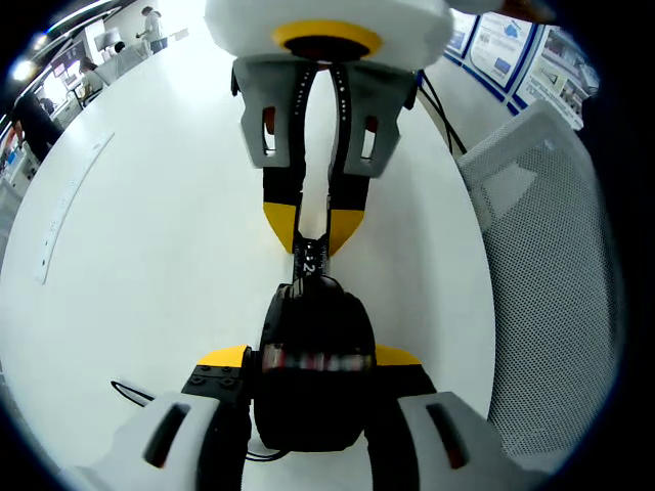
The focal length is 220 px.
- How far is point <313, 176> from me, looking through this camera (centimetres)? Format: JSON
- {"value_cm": 19.4}
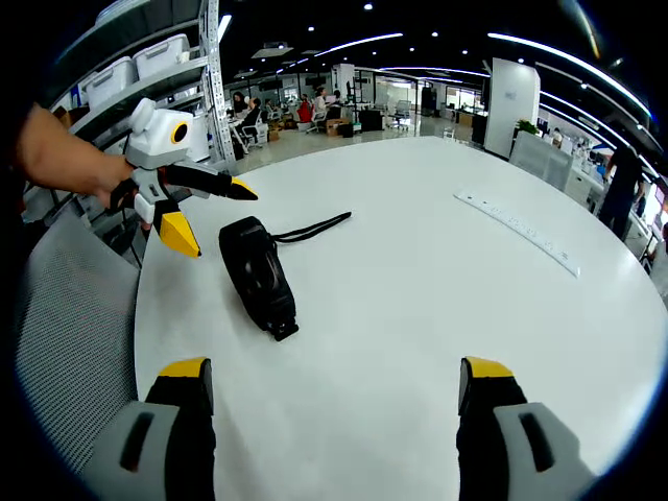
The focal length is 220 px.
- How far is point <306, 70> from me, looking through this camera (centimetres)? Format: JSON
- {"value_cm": 459.3}
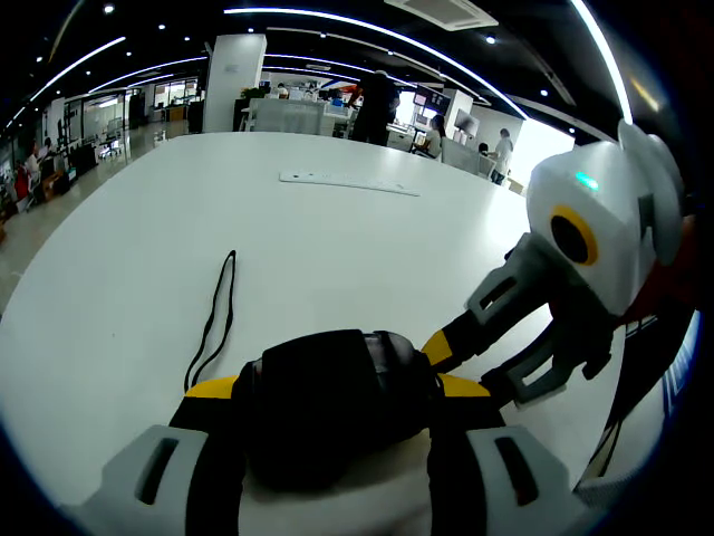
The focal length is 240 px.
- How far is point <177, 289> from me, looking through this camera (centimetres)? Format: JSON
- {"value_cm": 16.6}
